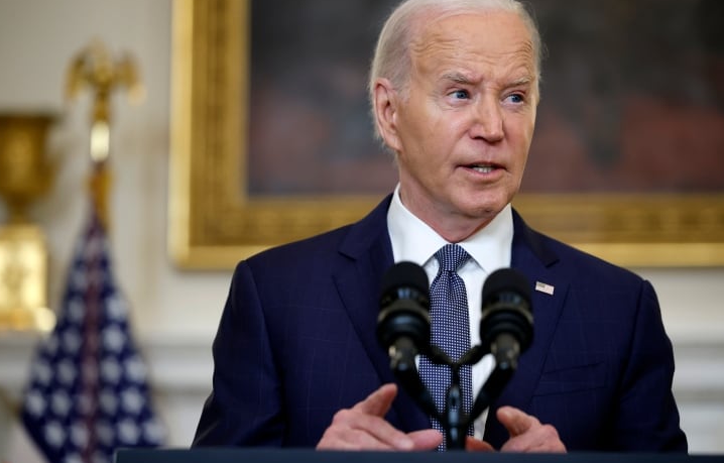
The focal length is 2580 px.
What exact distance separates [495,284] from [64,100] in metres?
8.37

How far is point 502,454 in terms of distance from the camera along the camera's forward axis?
3566mm

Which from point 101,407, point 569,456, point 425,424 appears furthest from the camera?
point 101,407

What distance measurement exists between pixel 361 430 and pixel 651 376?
113 cm

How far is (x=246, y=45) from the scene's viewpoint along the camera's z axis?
11821mm

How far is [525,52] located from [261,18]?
6.52 meters

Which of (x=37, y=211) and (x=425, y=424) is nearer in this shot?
(x=425, y=424)

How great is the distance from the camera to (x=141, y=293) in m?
11.9

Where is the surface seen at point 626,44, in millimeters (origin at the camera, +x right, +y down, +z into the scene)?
(1199, -845, 11692)

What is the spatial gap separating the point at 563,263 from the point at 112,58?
20.9 feet

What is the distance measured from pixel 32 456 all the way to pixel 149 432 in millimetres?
512

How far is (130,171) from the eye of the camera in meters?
12.0

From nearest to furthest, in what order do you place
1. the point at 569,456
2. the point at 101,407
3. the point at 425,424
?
the point at 569,456, the point at 425,424, the point at 101,407

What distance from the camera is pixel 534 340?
5382 mm

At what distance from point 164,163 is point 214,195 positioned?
33 cm

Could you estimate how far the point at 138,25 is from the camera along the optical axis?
12017 mm

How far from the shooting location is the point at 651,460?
3585mm

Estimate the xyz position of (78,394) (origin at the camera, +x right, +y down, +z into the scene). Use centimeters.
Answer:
(-121, 70, 1102)

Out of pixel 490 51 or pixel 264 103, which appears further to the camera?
pixel 264 103

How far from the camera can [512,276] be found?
3910 millimetres

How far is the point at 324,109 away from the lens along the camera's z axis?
1186cm

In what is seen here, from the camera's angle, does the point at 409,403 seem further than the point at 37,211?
No

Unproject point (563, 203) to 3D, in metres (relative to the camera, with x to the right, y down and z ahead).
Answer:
(0.91, -0.13, 11.61)
